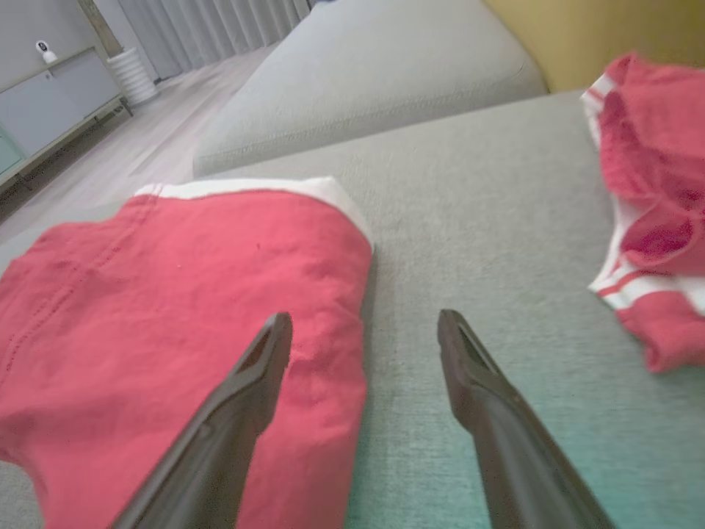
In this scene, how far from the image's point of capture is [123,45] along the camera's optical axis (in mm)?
3134

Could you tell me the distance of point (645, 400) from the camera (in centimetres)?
11.4

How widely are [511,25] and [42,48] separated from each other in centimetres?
319.6

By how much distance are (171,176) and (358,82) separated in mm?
1289

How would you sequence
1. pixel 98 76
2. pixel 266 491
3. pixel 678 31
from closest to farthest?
pixel 266 491
pixel 678 31
pixel 98 76

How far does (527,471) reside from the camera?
59mm

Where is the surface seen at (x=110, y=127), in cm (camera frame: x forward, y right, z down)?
(273.9, -178.2, -100.8)

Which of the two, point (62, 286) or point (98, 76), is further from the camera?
point (98, 76)

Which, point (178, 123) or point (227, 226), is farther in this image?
point (178, 123)

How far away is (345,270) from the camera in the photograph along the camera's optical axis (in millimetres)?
157

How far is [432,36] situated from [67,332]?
2.159ft

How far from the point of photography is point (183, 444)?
0.07 m

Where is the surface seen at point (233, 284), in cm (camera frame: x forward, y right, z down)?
(15.3, -5.0, 0.9)

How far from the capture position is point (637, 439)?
107 millimetres

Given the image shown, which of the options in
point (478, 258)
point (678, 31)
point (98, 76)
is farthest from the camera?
point (98, 76)

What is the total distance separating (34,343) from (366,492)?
137mm

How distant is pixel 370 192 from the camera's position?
0.831ft

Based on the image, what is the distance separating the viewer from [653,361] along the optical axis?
11.8 centimetres

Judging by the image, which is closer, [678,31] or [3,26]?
[678,31]

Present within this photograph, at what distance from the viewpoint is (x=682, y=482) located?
0.317 feet

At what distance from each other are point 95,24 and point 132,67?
37.9cm

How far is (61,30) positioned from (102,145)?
42.29 inches

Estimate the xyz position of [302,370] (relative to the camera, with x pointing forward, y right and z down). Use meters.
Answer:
(0.128, -0.018, 0.038)
